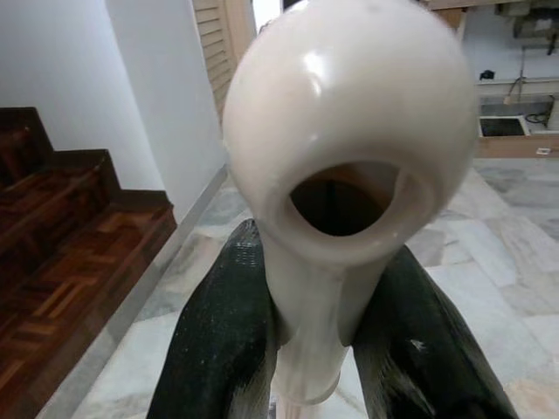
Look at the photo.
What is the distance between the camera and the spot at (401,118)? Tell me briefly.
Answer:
I'd estimate 4.7 centimeters.
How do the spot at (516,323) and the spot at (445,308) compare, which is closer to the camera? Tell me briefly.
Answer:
The spot at (445,308), it seems.
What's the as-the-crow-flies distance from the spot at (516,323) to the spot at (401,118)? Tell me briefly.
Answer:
It comes to 108.1 centimeters.
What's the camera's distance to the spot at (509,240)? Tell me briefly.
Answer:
Estimated at 115.2 centimeters.
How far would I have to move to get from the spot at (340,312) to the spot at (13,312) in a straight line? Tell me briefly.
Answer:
They're about 105.5 centimeters apart.
